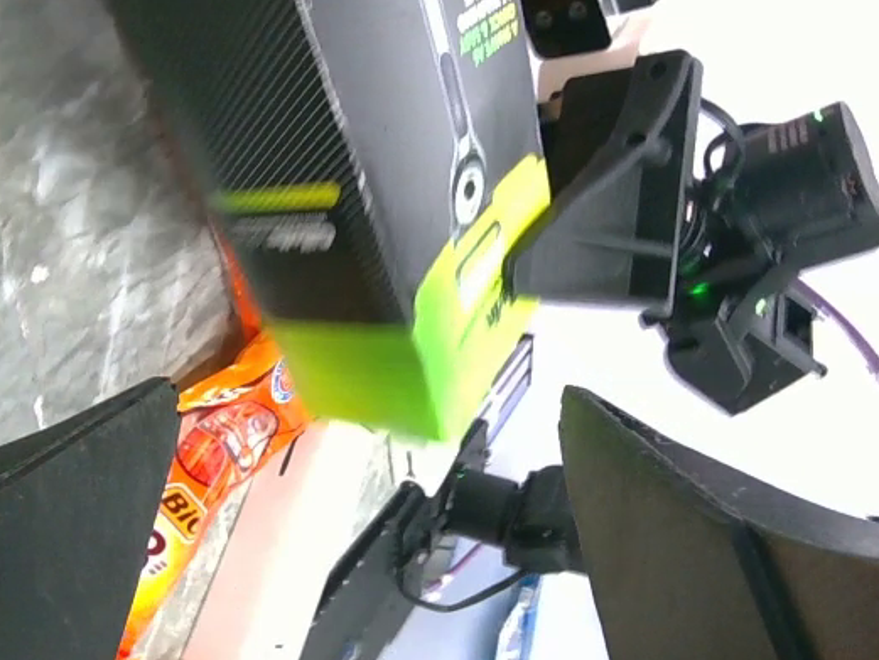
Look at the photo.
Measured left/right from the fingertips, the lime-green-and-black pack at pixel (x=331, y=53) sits 0.8 cm left.
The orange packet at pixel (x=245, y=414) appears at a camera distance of 29.5 cm.
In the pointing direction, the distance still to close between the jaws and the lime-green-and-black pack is 5.2 cm.
